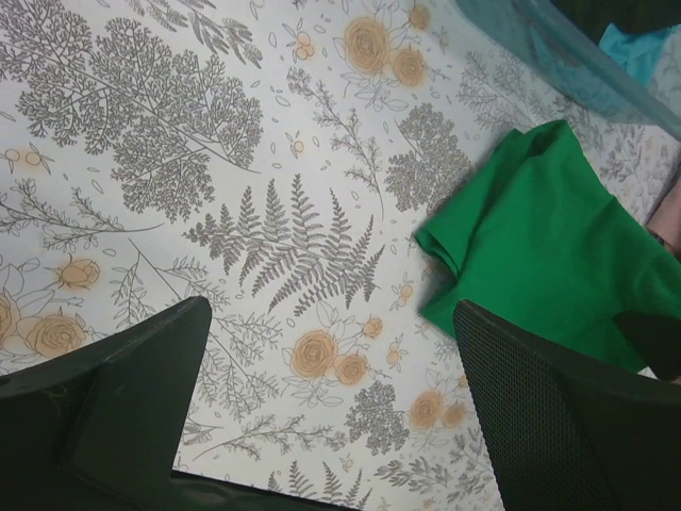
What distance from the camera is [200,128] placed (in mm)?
261

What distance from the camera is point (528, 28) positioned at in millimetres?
341

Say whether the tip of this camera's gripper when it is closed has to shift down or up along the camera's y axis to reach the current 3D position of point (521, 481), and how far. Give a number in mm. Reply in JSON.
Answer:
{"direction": "down", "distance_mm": 34}

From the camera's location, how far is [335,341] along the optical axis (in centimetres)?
33.8

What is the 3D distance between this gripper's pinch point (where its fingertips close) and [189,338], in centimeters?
4.8

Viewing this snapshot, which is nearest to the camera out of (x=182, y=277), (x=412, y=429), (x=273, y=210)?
(x=182, y=277)

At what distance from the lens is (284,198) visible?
296mm

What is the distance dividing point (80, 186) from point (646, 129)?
604mm

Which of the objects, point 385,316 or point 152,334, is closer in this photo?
point 152,334

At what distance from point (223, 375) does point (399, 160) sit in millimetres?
213

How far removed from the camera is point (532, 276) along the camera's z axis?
401 mm

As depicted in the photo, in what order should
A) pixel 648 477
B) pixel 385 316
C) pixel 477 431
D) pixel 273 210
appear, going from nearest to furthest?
pixel 648 477 < pixel 273 210 < pixel 385 316 < pixel 477 431

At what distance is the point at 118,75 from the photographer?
0.235 meters

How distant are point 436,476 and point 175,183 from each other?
15.00 inches

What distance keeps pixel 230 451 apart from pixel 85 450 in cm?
25.7

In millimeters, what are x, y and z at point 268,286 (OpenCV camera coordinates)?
(-46, 20, 302)

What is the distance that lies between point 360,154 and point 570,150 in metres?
0.210

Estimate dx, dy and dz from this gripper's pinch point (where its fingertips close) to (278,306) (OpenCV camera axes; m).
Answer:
(-0.038, 0.016, 0.159)

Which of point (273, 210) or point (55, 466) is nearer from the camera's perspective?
point (55, 466)

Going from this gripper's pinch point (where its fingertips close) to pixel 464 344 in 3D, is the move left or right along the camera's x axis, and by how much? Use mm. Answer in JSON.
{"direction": "right", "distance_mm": 46}

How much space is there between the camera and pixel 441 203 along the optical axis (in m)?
0.367

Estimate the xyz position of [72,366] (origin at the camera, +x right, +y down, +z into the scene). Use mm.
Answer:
(-53, 22, 85)

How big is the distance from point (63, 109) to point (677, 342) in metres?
0.491

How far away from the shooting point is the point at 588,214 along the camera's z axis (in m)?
0.403

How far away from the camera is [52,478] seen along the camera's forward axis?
7.1 cm

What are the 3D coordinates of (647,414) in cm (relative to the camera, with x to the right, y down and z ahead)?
(4.4, 2.2, 5.8)

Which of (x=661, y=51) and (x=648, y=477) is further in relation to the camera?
(x=661, y=51)
